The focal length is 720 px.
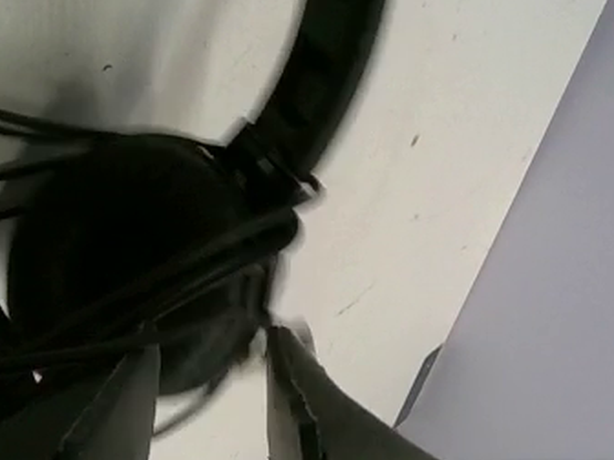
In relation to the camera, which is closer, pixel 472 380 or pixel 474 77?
pixel 474 77

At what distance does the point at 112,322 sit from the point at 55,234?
0.126ft

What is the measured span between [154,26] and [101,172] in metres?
0.052

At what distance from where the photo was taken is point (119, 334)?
14.4 cm

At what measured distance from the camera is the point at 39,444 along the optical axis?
79mm

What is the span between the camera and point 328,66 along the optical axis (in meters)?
0.166

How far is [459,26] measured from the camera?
1.164ft

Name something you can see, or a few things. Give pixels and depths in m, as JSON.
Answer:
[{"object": "headphones", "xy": [112, 249], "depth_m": 0.171}]

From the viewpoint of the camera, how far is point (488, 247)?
2.036 feet

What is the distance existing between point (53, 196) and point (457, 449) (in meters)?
0.645

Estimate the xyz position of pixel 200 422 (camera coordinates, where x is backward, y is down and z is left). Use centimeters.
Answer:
(-36.1, 9.9, 5.5)

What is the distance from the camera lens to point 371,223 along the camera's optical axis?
1.309 feet

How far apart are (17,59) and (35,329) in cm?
6.7

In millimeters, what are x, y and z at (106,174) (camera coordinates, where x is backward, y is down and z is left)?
(-171, -14, 49)

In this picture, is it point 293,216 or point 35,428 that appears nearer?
point 35,428

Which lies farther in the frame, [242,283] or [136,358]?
[242,283]

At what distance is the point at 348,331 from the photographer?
464 mm

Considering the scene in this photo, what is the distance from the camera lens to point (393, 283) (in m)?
0.480
